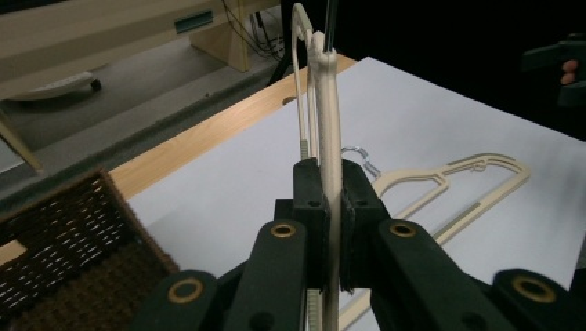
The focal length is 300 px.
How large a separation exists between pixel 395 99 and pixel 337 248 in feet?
1.905

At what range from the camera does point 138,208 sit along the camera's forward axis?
41.9 centimetres

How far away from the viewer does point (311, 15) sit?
1.473 meters

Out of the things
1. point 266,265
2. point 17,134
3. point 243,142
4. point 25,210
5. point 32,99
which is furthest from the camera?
point 32,99

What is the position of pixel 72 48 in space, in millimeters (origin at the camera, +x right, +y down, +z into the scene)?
(-856, -453, 1153)

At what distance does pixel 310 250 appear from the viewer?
0.270 ft

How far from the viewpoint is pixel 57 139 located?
1.386 meters

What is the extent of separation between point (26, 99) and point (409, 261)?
2.003m

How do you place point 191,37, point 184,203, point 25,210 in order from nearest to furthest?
point 25,210, point 184,203, point 191,37

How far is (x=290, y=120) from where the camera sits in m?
0.559

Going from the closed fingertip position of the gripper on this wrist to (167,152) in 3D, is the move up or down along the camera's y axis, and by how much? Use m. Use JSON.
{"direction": "up", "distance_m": 0.030}

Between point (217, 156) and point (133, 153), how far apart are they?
103.1cm

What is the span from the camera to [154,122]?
58.48 inches

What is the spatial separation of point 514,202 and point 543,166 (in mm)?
112

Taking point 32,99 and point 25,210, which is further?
point 32,99

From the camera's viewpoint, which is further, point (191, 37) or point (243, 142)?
point (191, 37)

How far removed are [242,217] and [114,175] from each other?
0.239 metres

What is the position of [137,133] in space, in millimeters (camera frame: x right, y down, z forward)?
(-746, -155, 1430)

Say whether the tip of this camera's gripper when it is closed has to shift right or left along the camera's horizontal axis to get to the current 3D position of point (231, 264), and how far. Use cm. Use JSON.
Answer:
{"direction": "left", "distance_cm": 8.5}

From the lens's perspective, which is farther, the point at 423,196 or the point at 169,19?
the point at 169,19

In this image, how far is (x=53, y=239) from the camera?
1.012 ft

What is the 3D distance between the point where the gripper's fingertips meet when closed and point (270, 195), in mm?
330

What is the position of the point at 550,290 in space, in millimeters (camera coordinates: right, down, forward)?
(47, 23, 54)

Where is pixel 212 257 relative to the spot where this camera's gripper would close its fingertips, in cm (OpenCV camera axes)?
(-11.0, 10.6, 25.7)

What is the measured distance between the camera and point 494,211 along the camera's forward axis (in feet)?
1.390

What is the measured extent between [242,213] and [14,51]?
46.76 inches

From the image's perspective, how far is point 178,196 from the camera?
43.5cm
